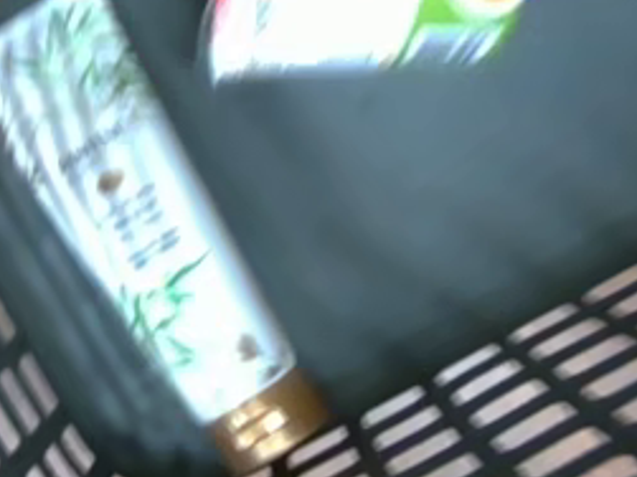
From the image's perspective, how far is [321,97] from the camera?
1.210 feet

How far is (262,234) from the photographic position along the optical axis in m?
0.370

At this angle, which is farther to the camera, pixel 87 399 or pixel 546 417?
pixel 87 399

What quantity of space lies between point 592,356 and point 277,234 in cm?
14.1

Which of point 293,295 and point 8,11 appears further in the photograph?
point 293,295

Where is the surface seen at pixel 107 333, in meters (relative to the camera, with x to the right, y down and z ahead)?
(-0.096, 0.043, 0.368)

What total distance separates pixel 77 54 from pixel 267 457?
7.30 inches

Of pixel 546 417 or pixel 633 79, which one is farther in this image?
pixel 633 79

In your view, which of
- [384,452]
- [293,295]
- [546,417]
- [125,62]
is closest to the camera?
[546,417]

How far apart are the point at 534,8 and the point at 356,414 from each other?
19.6 cm

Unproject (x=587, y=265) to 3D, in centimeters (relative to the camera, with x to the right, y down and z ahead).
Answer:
(12.1, 1.2, 38.1)

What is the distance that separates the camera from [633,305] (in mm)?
334

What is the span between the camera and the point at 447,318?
0.378m

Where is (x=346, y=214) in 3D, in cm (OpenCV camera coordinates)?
(1.2, -1.1, 37.3)

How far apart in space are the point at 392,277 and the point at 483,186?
5.8 cm

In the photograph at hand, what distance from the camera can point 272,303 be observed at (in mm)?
372

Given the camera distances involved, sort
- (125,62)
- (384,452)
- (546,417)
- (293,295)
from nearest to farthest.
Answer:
(546,417) → (384,452) → (125,62) → (293,295)

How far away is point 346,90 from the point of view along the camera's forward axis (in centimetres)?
37.0

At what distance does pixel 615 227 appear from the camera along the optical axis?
1.253 feet

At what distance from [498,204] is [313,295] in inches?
3.66

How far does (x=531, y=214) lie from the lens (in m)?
0.380

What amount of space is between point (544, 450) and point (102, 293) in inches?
7.90

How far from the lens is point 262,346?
1.096 ft
